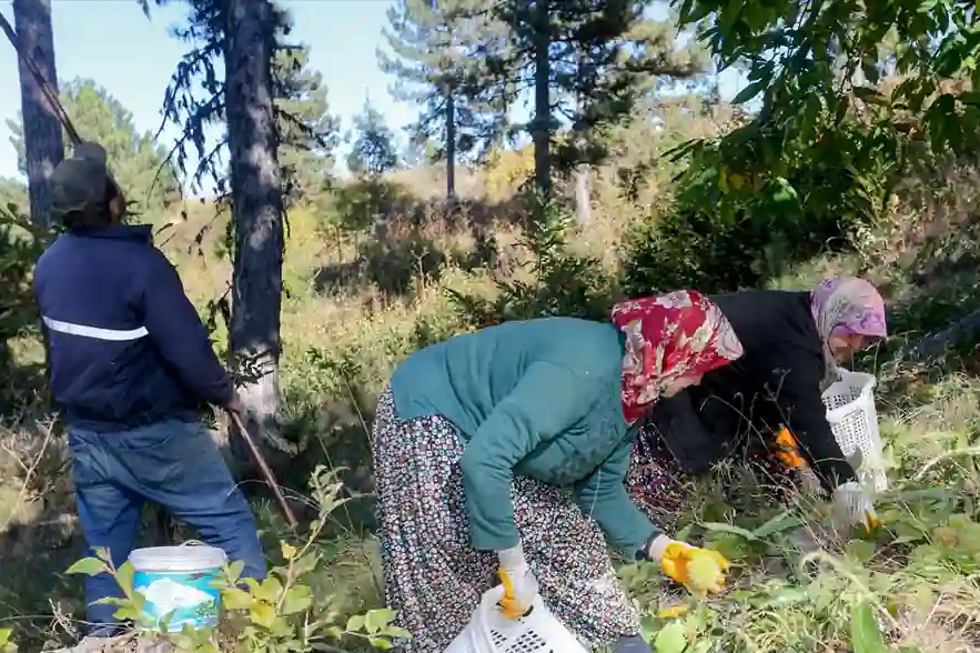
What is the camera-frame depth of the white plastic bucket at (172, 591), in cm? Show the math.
Edge pixels: (129, 559), (227, 559)
Actual size parallel to the image plane ~ 28.9 cm
Size in the image = 227 - 129 = 98 px
Focal length ~ 1060 px
Depth = focal length * actual size / size in the image = 1060 * 28.9 / 98 = 312.6 cm
